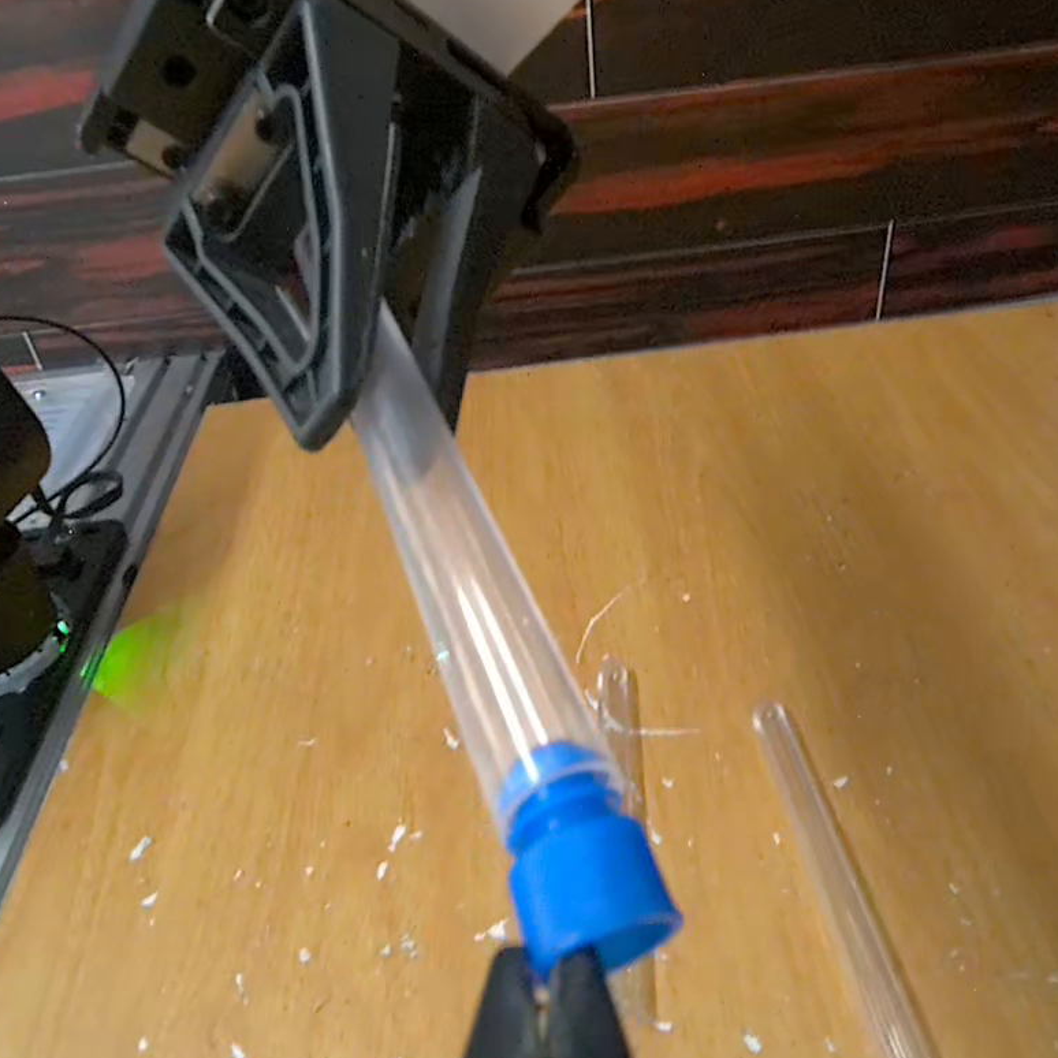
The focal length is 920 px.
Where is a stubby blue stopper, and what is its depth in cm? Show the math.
Location: (592, 896)
Edges: (510, 889), (643, 832)
Span in the image = sqrt((643 - 510)**2 + (889 - 832)**2) = 145 px
Physical span ~ 1.5 cm
Depth = focal length * physical span / span in the image = 920 * 1.5 / 145 = 9.5 cm
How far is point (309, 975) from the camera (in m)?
0.339
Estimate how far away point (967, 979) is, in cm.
31.1
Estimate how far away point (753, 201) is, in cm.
70.1
